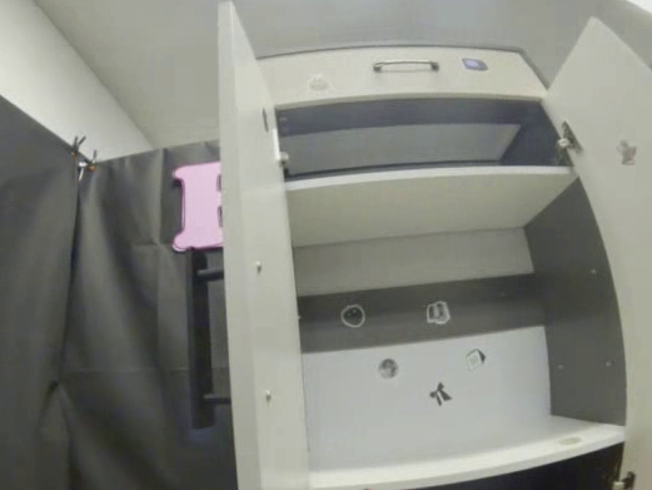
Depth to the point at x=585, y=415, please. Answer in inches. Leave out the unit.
21.0

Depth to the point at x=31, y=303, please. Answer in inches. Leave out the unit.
39.5

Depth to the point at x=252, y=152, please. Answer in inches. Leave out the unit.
14.7

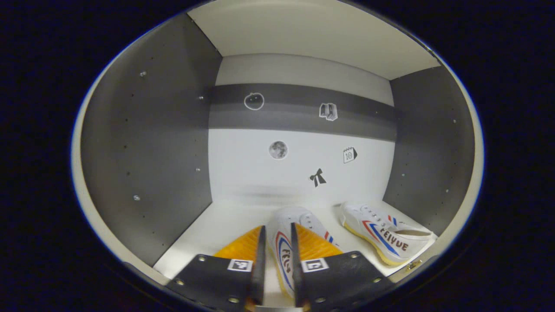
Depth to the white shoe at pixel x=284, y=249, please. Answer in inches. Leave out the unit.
5.9

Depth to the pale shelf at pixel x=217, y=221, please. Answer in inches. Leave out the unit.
9.3

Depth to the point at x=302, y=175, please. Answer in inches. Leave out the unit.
12.7

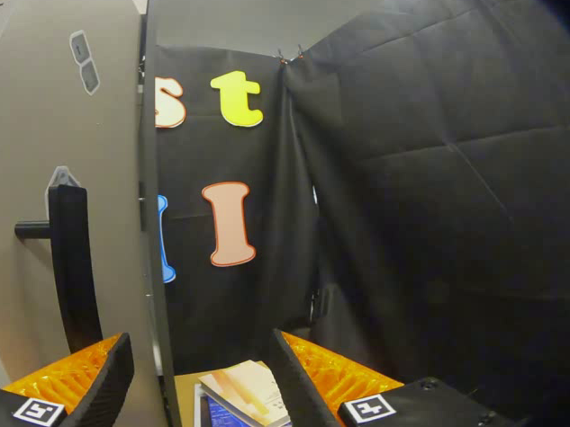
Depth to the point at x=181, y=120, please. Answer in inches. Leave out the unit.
34.6

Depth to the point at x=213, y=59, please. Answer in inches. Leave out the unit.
39.1

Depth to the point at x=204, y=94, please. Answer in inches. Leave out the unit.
37.5

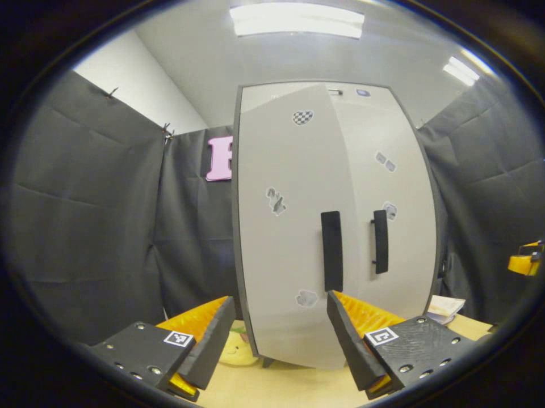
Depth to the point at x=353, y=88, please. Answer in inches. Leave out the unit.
19.3

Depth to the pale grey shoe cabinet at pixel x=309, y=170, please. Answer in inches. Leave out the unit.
17.3

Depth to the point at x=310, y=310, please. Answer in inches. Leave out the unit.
14.9

